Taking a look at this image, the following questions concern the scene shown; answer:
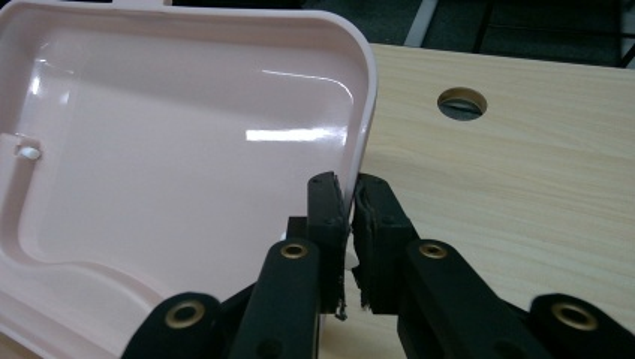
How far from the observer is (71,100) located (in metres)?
0.21

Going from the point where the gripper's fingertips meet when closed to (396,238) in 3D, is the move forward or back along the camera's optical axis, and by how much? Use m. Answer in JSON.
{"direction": "back", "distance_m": 0.037}

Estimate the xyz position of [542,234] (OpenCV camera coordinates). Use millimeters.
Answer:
(181, 44, 259)

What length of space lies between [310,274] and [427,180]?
10.21 inches

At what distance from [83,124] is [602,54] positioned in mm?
1609

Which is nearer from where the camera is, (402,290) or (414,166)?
(402,290)

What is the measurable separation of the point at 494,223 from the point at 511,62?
8.26 inches

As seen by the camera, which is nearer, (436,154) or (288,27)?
(288,27)

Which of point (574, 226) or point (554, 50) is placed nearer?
point (574, 226)

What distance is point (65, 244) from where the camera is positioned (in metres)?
0.20

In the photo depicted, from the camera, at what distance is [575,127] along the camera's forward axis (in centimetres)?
30.8

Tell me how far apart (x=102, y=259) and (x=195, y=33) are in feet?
0.46

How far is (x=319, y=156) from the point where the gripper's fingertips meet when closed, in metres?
0.05

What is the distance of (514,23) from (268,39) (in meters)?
1.57

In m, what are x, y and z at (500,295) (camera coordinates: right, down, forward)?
(0.136, 0.086, 0.240)

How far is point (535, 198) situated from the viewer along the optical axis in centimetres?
27.6

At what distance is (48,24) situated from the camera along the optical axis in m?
0.20

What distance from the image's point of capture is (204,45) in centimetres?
17.8

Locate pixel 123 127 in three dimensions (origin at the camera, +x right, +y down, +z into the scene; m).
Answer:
(-0.117, -0.031, 0.196)

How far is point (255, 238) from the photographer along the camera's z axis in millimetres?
165

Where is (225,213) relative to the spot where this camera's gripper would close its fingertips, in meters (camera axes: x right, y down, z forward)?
(-0.057, 0.012, 0.060)

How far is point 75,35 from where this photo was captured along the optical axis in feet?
0.66

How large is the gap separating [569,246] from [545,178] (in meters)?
0.06

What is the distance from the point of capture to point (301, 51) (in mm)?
157

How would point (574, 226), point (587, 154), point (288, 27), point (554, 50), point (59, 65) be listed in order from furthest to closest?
1. point (554, 50)
2. point (587, 154)
3. point (574, 226)
4. point (59, 65)
5. point (288, 27)

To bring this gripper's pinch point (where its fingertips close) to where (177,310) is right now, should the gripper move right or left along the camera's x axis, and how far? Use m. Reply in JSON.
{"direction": "left", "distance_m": 0.033}

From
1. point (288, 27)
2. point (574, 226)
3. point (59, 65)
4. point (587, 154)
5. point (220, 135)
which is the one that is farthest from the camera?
point (587, 154)
